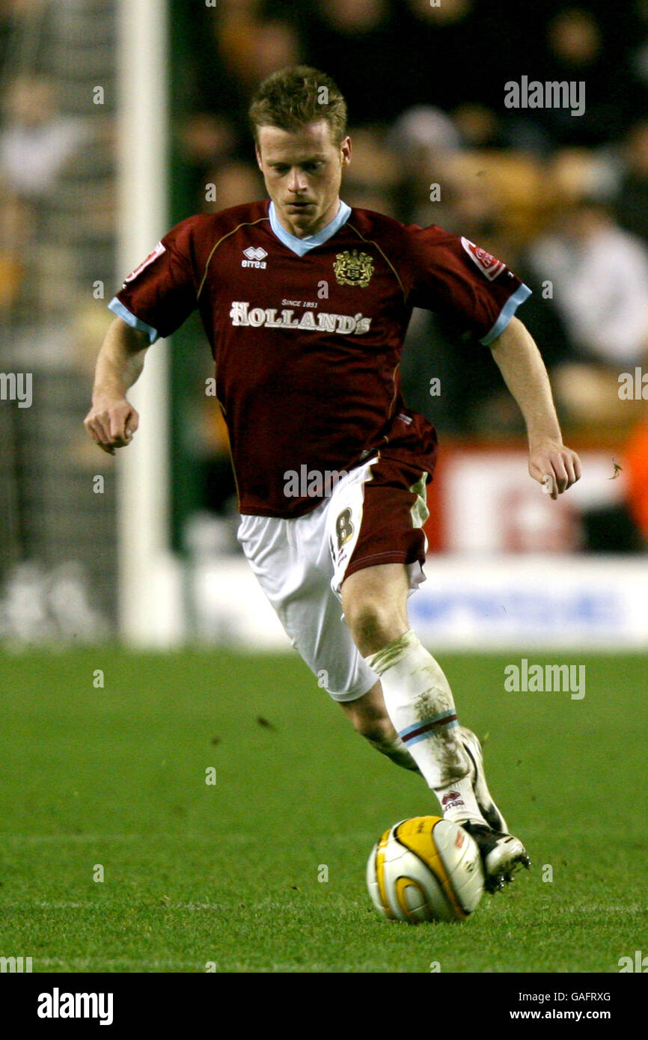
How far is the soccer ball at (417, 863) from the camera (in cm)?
433.6
